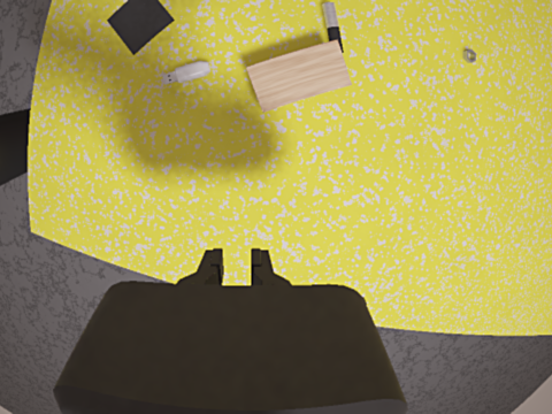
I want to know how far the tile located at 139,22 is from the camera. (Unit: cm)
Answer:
Approx. 18.8 centimeters
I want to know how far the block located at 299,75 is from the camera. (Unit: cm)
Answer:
Approx. 18.7 centimeters
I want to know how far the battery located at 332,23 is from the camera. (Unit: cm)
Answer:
Approx. 19.3 centimeters
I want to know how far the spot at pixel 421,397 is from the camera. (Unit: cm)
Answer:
Approx. 159.7 centimeters
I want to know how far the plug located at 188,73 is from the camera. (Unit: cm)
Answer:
Approx. 20.1 centimeters
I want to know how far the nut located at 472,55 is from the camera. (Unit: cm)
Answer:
Approx. 21.0 centimeters
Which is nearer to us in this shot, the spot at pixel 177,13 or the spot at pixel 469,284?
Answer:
The spot at pixel 177,13
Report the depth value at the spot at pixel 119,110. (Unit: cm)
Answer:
Approx. 21.9 centimeters
